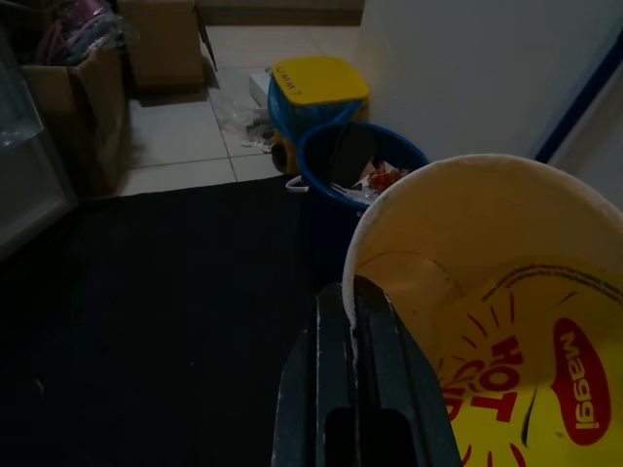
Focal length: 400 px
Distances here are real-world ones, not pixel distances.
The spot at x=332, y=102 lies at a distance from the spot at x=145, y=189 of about 55 cm.
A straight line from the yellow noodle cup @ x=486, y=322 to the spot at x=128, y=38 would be 104 cm long.
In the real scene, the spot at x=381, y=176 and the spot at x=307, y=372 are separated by 80 cm, point to point.
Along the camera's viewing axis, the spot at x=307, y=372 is 7 cm out.
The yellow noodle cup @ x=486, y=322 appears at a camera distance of 14 cm.
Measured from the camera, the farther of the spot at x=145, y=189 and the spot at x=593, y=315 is the spot at x=145, y=189.
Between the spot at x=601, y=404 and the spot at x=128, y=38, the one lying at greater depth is the spot at x=128, y=38.
